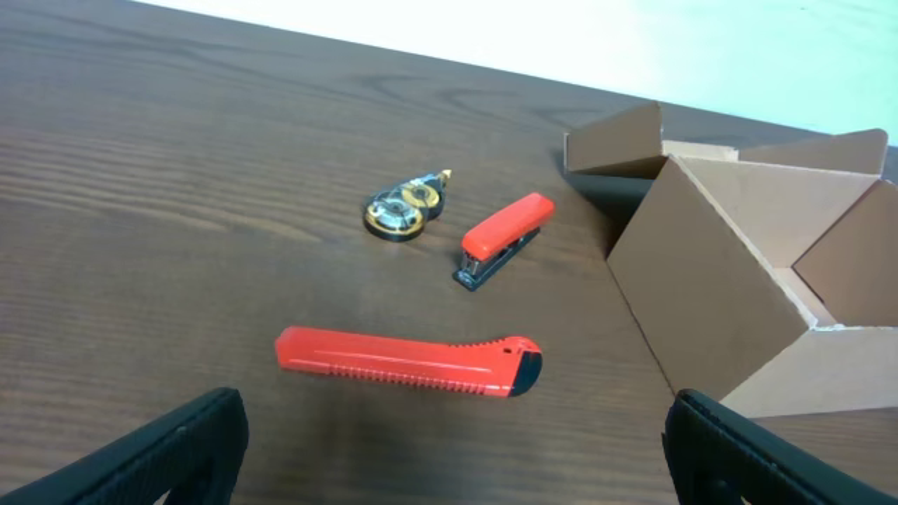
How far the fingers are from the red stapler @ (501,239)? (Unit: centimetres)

The red stapler @ (501,239) lies roughly 20.6 centimetres from the fingertips.

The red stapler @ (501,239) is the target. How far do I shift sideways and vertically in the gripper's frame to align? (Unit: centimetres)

To line the gripper up with the red stapler @ (501,239) in its own frame, it should move 3.2 centimetres to the right and 4.9 centimetres down.

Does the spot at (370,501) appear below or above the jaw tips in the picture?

The spot at (370,501) appears below the jaw tips in the picture.

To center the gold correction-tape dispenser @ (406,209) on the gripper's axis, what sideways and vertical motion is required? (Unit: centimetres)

The alignment correction needed for the gold correction-tape dispenser @ (406,209) in the end effector's frame is 3.3 centimetres to the left and 4.6 centimetres down.

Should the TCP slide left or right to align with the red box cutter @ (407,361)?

Aligning the TCP with the red box cutter @ (407,361) requires a shift to the left.

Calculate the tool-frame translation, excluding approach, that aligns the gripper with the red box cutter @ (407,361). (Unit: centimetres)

To center the red box cutter @ (407,361) on the tool axis, the gripper moves 2.3 centimetres to the left and 8.8 centimetres down.

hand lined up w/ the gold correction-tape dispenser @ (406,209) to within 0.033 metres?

no

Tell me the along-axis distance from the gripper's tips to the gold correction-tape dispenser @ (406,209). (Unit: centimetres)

To be level with the gold correction-tape dispenser @ (406,209), the gripper must still advance 24.3 centimetres.

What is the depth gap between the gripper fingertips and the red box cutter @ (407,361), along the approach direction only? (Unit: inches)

The red box cutter @ (407,361) lies ahead of the gripper tips, along the gripper axis, by 4.9 inches.

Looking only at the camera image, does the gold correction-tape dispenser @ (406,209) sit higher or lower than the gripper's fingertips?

In the camera image, the gold correction-tape dispenser @ (406,209) appears higher than the gripper's fingertips.

